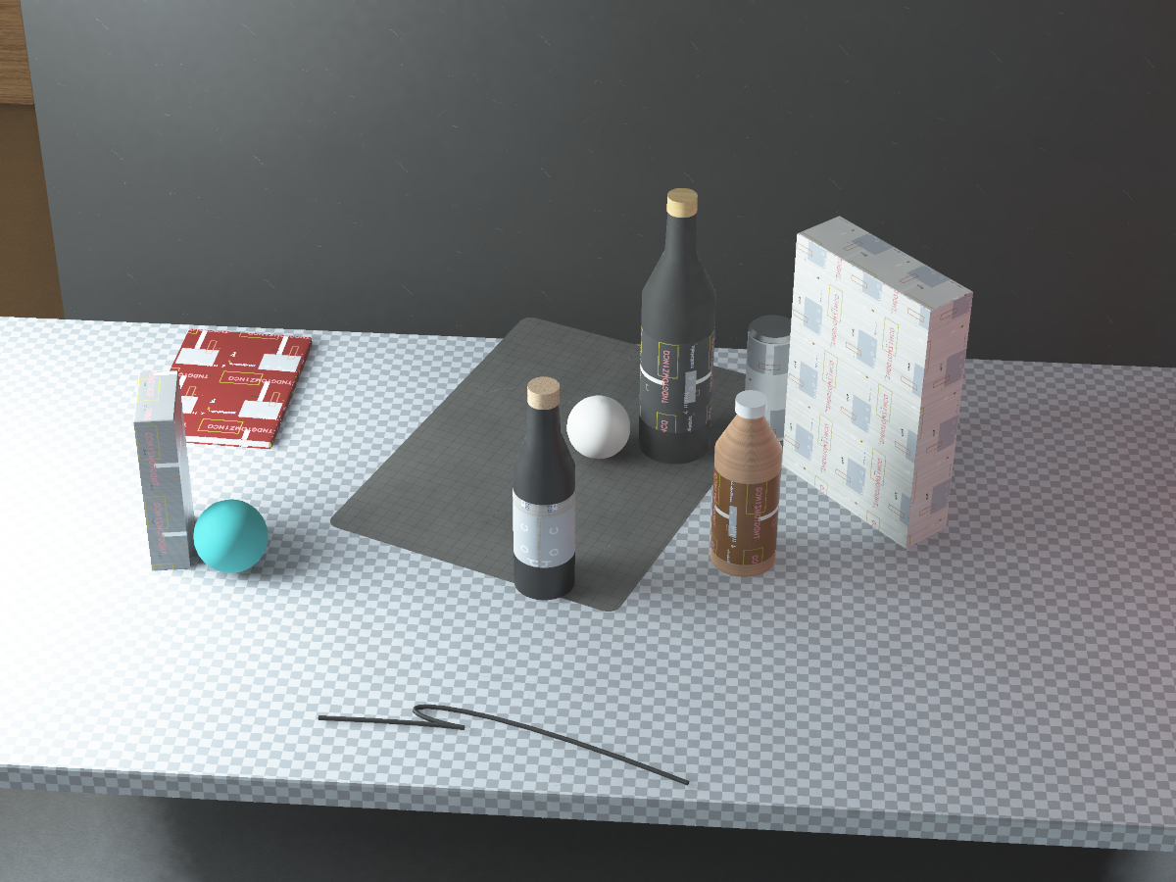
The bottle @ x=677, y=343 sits 8.0ft from the camera.
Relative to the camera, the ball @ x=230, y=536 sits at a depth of 7.6ft.
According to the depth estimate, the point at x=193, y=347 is 8.8ft from the camera.
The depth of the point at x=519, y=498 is 7.5ft.
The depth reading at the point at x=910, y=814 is 6.9ft.
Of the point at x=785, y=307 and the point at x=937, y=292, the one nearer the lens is the point at x=937, y=292.
